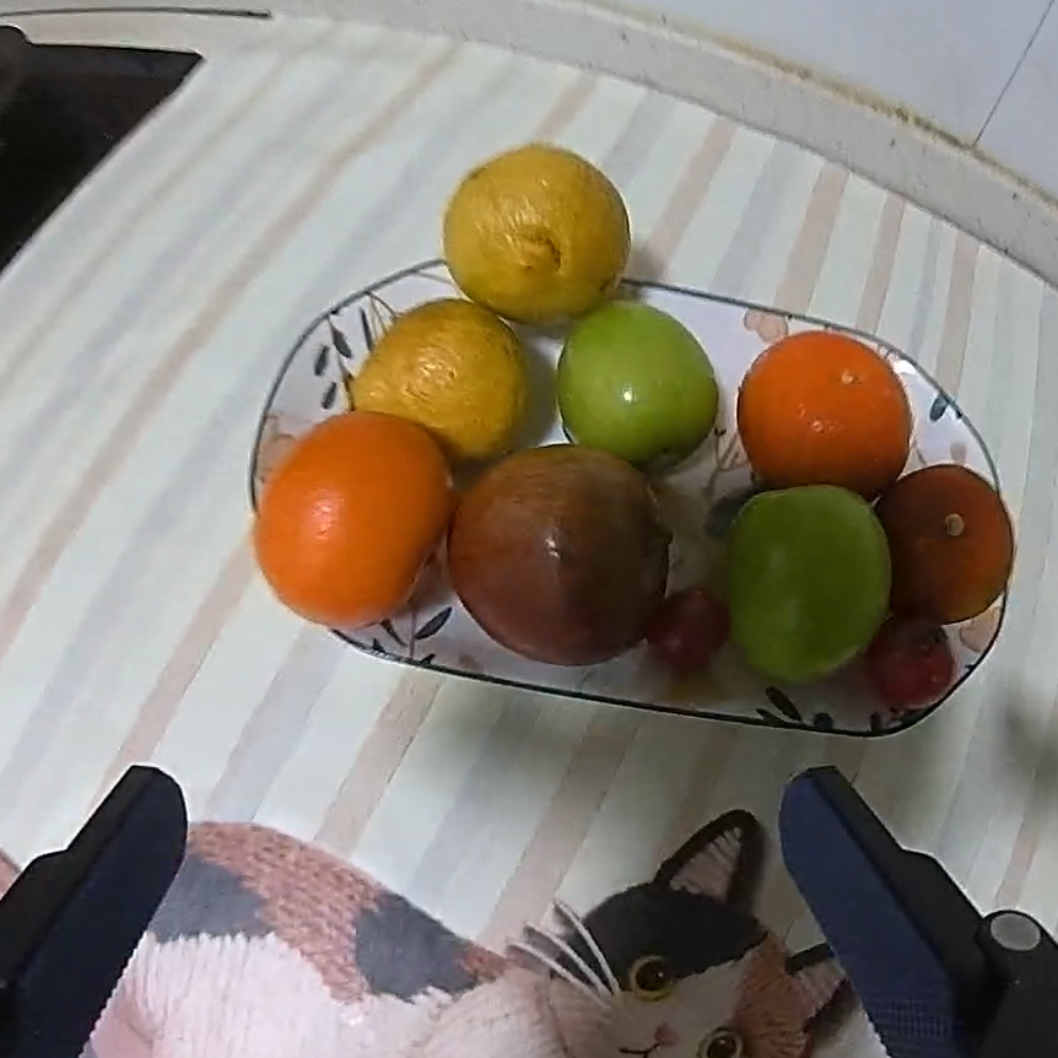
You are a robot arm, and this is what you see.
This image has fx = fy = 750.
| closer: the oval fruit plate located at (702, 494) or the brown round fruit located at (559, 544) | the brown round fruit |
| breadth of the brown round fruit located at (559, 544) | 6.4 cm |
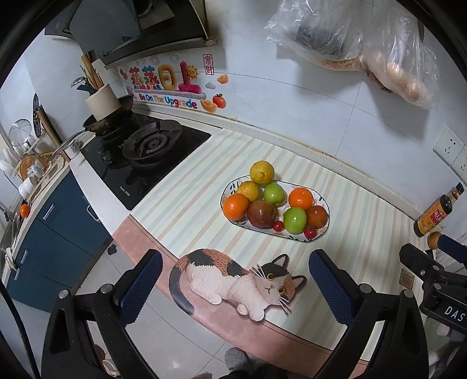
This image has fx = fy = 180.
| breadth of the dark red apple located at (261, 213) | 6.5 cm |
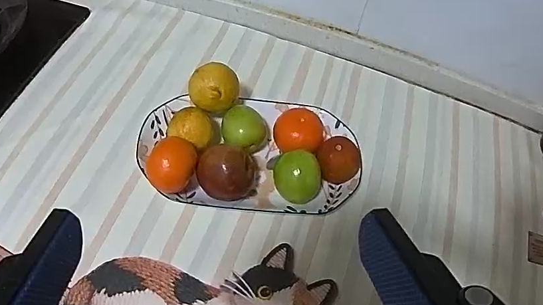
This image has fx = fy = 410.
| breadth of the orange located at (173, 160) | 5.1 cm |
